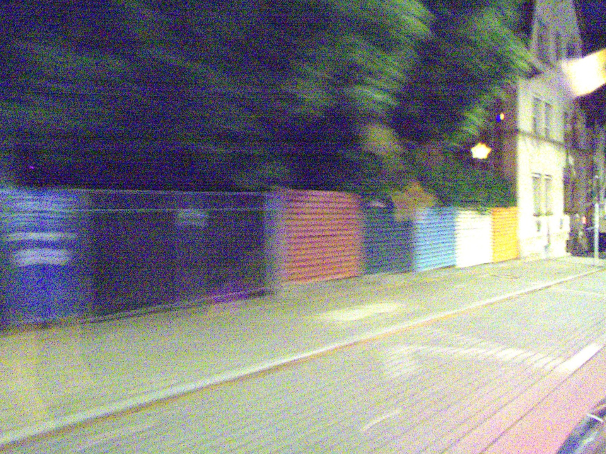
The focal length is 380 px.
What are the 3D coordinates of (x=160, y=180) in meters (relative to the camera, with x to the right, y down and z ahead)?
(-7.27, -2.30, 19.28)

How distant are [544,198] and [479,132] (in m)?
4.45

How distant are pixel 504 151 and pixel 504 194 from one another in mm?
2115

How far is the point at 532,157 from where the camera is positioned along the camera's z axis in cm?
1501

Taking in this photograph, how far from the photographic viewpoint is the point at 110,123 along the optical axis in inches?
214

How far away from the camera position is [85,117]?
5193 millimetres

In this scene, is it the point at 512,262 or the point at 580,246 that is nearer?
the point at 512,262

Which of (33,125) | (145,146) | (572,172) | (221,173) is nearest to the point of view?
(33,125)

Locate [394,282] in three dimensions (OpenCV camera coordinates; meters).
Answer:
(2.13, 1.25, 9.07)

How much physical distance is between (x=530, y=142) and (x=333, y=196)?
35.2ft

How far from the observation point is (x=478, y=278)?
33.9 ft

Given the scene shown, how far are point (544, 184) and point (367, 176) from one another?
11.1m

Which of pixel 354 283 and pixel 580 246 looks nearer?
pixel 354 283

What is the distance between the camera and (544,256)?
15.8 m

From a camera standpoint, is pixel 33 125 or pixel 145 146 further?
pixel 145 146

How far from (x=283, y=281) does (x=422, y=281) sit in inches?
161

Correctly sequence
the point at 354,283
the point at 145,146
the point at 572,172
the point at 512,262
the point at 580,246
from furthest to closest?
the point at 580,246 > the point at 572,172 > the point at 512,262 > the point at 354,283 > the point at 145,146

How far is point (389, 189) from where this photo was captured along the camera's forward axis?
29.1 feet

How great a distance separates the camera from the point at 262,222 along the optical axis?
6.85m

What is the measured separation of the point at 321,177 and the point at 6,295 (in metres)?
6.08

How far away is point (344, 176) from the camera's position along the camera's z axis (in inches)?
333

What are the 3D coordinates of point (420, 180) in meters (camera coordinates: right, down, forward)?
(3.00, -1.16, 9.95)

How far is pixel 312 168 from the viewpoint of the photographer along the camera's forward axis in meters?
8.69
